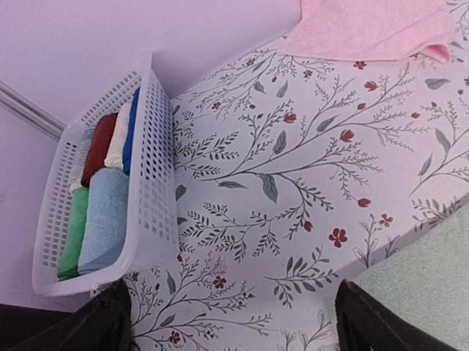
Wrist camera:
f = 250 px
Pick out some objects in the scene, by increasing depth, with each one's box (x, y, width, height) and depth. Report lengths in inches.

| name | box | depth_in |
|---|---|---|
| white plastic basket | [32, 53, 147, 243] | 8.8 |
| green rolled cloth | [57, 187, 32, 95] | 10.8 |
| blue rolled cloth | [78, 168, 51, 107] | 11.1 |
| pink cloth | [278, 0, 176, 62] | 11.5 |
| blue rolled cloth | [122, 88, 18, 88] | 13.2 |
| white rolled cloth | [104, 104, 27, 66] | 13.3 |
| light blue rolled cloth | [68, 127, 27, 67] | 14.6 |
| dark red rolled cloth | [81, 114, 36, 74] | 14.9 |

